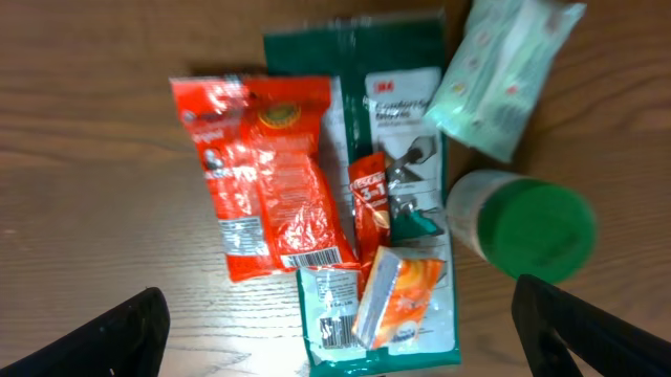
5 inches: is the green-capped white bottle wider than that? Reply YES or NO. NO
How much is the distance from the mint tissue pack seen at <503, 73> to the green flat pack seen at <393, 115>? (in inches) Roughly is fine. 3 inches
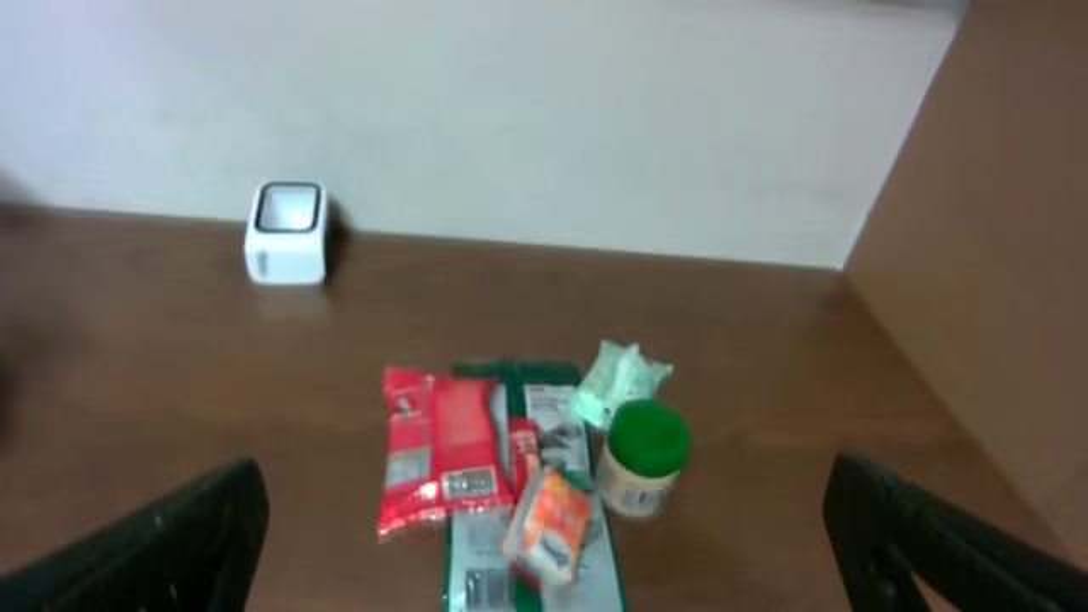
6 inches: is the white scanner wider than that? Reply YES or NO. NO
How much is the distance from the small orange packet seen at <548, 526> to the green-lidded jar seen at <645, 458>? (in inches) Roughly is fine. 4 inches
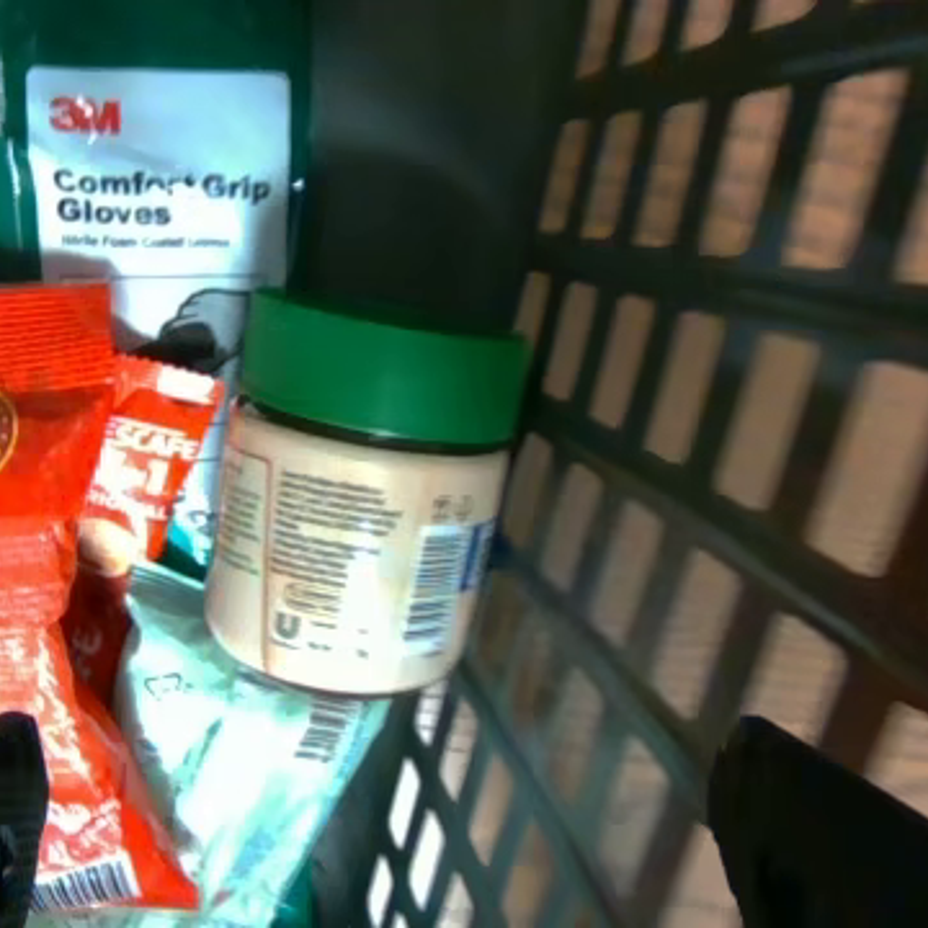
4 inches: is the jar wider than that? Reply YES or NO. NO
